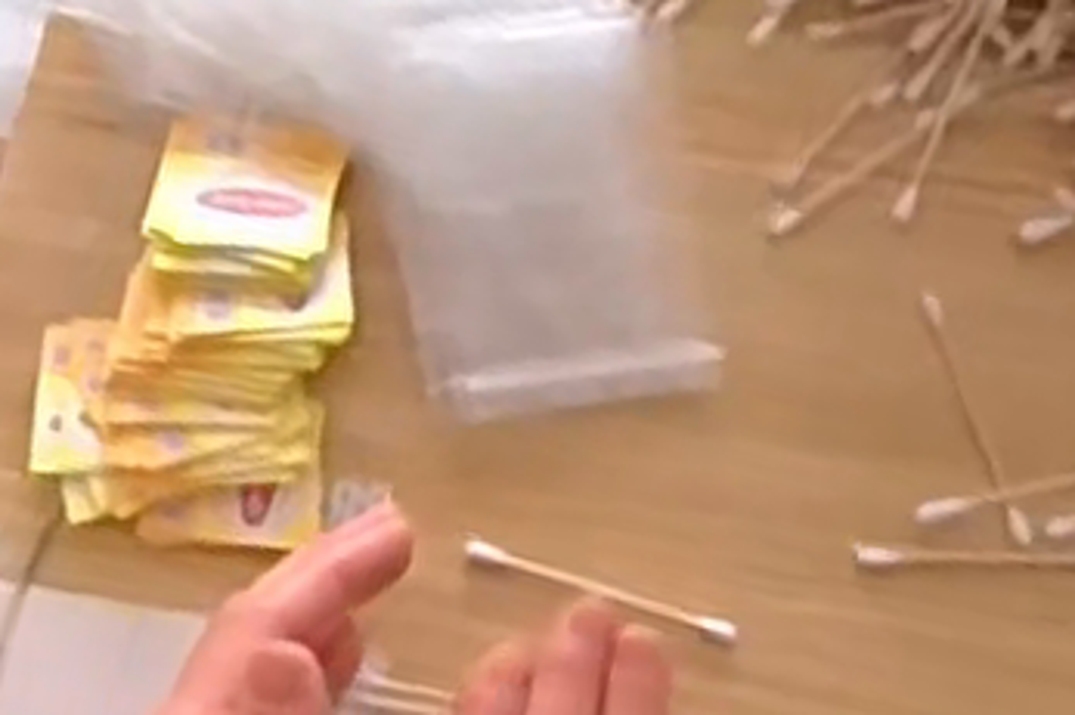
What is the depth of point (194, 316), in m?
0.495
